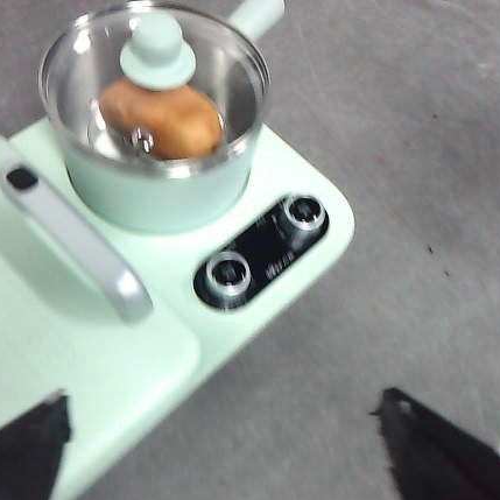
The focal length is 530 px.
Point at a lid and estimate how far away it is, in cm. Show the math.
Pixel: (154, 72)
Opposite edges: (40, 65), (264, 107)
Size in pixels = sqrt((264 - 40)**2 + (107 - 65)**2) = 228 px
Real size ~ 15.7 cm
Distance = focal length * real size / size in pixels = 530 * 15.7 / 228 = 36.5 cm
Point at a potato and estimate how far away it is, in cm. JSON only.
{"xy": [161, 119], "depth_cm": 37.5}
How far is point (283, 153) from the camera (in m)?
0.463
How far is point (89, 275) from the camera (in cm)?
33.3
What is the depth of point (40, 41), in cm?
55.5
